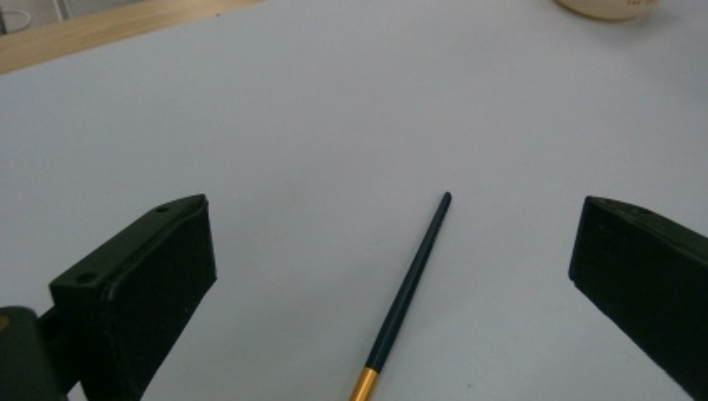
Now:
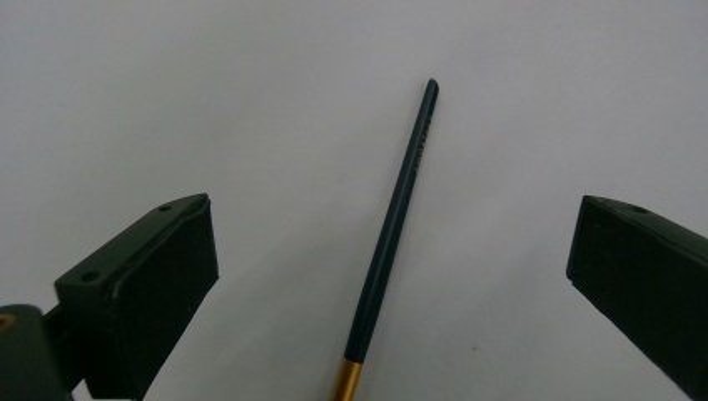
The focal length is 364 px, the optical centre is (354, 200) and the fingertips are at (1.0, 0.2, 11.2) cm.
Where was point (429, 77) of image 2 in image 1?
[445, 191]
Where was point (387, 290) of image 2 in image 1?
[406, 319]
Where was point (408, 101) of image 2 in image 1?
[426, 204]
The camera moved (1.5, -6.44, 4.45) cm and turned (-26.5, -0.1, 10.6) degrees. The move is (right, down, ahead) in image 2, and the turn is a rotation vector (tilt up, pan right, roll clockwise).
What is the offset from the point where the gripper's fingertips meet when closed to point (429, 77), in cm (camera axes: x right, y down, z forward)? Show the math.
Same point in image 1: (445, 191)
Lens distortion: small
With the camera's turn undone = (445, 191) rotated by (26.5, 0.1, -10.6) degrees = (438, -12)
Shift in y = -12 − 77 = -89 px
Pixels from centre = -12 − 200 = -212 px
Depth = (focal length × move down − pixels from centre × move ahead) / shift = (364 × (-6.44) − (-212) × 4.45) / (-89) = (-2344.16 − (-943.4)) / (-89) = -1400.76 / (-89) = 15.7 cm
Right of the camera = (x − centre x) × depth / focal length = (429 − 354) × 15.7 / 364 = 3.2 cm
Down from the camera = (y − centre y) × depth / focal length = (77 − 200) × 15.7 / 364 = -5.3 cm
Offset = (right, down, depth) − fingertips = (3.2, -5.3, 15.7) − (1.0, 0.2, 11.2) = (2.2, -5.5, 4.5) cm
Would closing now pinch that exact spot? no
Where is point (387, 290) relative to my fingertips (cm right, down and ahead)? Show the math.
Same point in image 1: (406, 319)
Lens distortion: small
With the camera's turn undone = (406, 319) rotated by (26.5, 0.1, -10.6) degrees = (410, 136)
Shift in y = 136 − 290 = -154 px
Pixels from centre = 136 − 200 = -64 px
Depth = (focal length × move down − pixels from centre × move ahead) / shift = (364 × (-6.44) − (-64) × 4.45) / (-154) = (-2344.16 − (-284.8)) / (-154) = -2059.36 / (-154) = 13.4 cm
Right of the camera = (x − centre x) × depth / focal length = (387 − 354) × 13.4 / 364 = 1.2 cm
Down from the camera = (y − centre y) × depth / focal length = (290 − 200) × 13.4 / 364 = 3.3 cm
Offset = (right, down, depth) − fingertips = (1.2, 3.3, 13.4) − (1.0, 0.2, 11.2) = (0.2, 3.1, 2.2) cm
Would closing now pinch that exact spot? no
